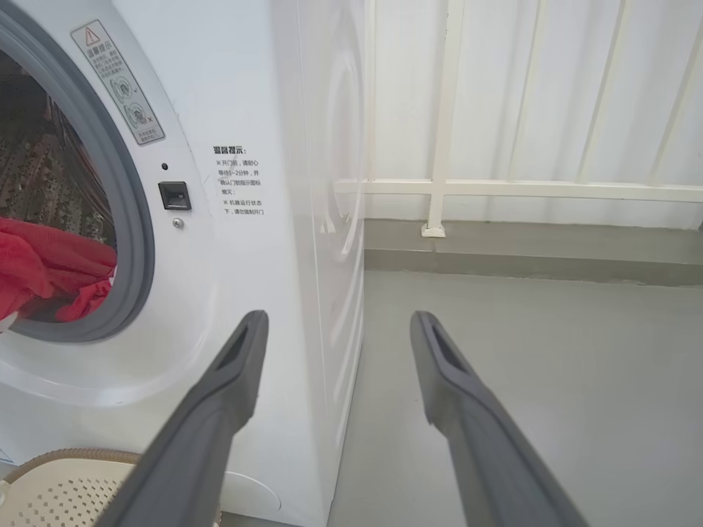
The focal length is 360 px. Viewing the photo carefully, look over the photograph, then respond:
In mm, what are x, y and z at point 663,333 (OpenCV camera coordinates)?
(662, 149, 784)

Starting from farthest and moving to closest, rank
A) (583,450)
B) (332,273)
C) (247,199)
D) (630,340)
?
(630,340) → (583,450) → (332,273) → (247,199)

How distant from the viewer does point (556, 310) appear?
866mm

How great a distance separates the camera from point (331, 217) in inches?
13.73

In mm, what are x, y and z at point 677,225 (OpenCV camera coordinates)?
(968, -115, 1095)

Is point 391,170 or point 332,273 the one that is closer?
point 332,273

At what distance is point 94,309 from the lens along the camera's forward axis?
13.92 inches

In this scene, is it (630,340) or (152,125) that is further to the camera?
(630,340)

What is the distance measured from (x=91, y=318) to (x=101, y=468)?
0.712 feet

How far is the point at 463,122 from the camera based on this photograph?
97.7 centimetres

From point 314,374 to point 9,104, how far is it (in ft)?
1.922

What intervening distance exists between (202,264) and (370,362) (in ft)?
1.666

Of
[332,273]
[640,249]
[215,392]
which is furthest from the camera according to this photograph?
[640,249]

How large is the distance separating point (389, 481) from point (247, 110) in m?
0.525

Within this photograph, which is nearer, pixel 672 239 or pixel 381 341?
pixel 381 341

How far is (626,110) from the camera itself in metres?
0.929

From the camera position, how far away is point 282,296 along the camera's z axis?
26.5 cm

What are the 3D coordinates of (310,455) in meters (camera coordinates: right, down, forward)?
(-0.042, 0.192, 0.354)

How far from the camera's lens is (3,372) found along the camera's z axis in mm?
385

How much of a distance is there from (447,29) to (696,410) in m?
0.895

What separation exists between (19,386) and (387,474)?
1.629 ft

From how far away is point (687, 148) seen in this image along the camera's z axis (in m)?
0.967

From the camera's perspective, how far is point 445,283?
0.972 meters
